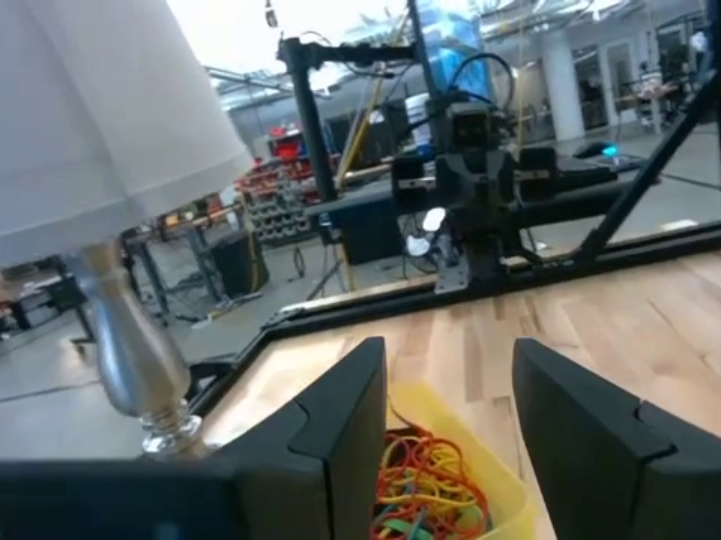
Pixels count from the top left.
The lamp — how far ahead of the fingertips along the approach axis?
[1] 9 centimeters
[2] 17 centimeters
[2]
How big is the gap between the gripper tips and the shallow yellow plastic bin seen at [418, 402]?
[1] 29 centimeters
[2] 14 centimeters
[1]
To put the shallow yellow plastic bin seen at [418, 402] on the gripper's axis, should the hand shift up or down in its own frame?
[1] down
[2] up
[1]
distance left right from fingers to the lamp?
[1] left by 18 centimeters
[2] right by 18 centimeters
[1]
